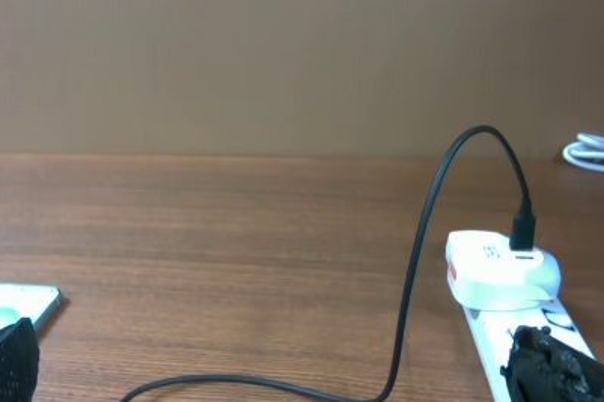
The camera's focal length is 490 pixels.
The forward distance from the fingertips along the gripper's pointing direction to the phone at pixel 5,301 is 22.8 cm.
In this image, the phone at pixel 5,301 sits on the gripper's left.
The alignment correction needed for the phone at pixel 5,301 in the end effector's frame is 21.1 cm left and 17.9 cm down.
